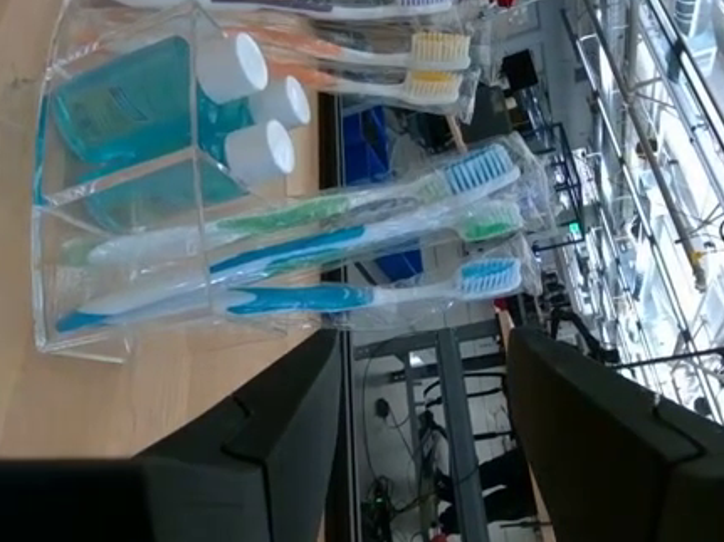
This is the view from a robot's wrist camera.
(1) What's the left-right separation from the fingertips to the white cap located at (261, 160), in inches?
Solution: left: 2.1 in
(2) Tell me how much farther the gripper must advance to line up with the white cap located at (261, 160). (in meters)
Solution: 0.114 m
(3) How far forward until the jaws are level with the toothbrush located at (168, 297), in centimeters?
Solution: 8.3 cm
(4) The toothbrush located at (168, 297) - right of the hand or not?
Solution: no
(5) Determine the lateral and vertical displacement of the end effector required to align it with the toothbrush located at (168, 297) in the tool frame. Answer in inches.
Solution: left: 3.3 in; down: 1.1 in
